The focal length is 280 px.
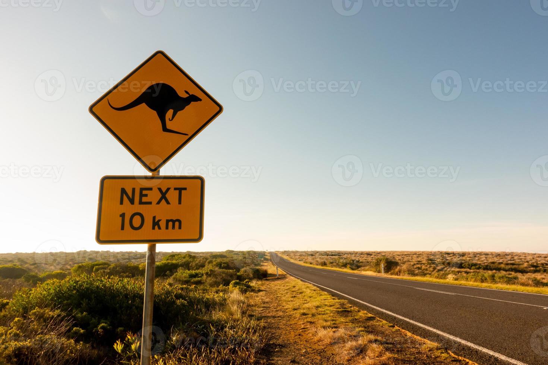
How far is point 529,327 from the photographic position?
20.9 ft

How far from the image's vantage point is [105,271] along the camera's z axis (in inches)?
576

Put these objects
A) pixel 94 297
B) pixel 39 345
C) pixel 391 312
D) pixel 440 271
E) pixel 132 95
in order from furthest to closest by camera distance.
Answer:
pixel 440 271, pixel 391 312, pixel 94 297, pixel 39 345, pixel 132 95

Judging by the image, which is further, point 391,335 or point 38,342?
point 391,335

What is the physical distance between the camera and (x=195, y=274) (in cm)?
1584

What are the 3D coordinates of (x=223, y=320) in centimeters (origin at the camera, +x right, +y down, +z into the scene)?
(-113, 310, 618)

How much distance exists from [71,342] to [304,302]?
24.6ft

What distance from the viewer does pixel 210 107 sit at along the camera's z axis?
2600 millimetres

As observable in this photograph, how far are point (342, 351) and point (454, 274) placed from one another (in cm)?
2257

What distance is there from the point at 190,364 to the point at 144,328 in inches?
88.8

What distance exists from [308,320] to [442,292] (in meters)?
8.19

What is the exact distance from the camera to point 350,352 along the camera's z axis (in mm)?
4734

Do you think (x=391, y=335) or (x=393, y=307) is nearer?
(x=391, y=335)

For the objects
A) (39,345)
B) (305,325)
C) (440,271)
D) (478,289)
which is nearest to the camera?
(39,345)

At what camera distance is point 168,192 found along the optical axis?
2.24m

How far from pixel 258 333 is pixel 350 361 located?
177 centimetres

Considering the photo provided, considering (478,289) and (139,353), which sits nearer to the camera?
(139,353)

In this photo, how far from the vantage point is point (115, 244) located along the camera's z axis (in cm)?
211

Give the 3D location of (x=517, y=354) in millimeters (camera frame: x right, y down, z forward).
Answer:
(4170, 2956, 4723)

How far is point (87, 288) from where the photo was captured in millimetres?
5902

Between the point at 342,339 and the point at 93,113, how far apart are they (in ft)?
18.3

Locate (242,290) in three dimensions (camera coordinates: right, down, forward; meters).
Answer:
(-1.51, 5.13, 13.09)

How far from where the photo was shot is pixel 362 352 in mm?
4746
